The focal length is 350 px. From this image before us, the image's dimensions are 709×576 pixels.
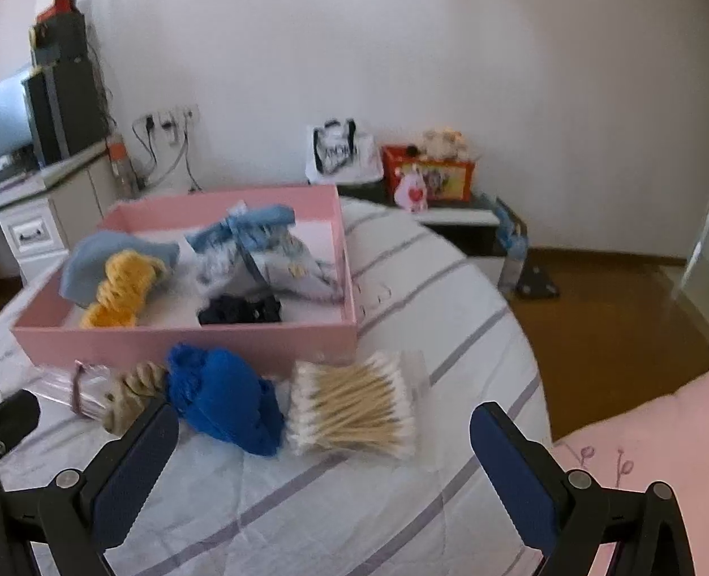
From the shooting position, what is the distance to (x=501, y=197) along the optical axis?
5.542ft

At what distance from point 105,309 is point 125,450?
0.247 meters

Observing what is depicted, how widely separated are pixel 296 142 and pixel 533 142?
118.0cm

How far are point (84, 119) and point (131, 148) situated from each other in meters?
0.318

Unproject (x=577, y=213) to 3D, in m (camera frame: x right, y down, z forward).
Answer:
(1.342, -0.464, 1.754)

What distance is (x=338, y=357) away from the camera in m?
0.244

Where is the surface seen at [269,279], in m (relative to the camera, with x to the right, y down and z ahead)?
(-0.073, -0.008, 0.292)

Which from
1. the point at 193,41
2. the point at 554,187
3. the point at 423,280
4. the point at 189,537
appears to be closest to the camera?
the point at 189,537

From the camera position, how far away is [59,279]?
286 millimetres

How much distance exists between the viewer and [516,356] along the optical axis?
0.278m

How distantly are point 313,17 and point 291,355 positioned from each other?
4.877 ft

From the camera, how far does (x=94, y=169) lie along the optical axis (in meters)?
1.153

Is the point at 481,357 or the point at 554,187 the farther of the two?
the point at 554,187

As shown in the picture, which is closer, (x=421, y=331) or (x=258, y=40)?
(x=421, y=331)

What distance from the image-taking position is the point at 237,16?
3.562 feet

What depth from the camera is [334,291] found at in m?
0.308

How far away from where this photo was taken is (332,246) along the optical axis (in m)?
0.408

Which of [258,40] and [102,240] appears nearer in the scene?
[102,240]

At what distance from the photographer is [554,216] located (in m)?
1.766

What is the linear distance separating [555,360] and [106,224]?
1.534 m

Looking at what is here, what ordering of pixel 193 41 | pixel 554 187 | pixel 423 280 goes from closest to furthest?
1. pixel 423 280
2. pixel 193 41
3. pixel 554 187

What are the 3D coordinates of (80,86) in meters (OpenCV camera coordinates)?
(-1.165, -0.929, 0.985)

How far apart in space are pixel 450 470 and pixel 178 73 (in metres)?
1.696
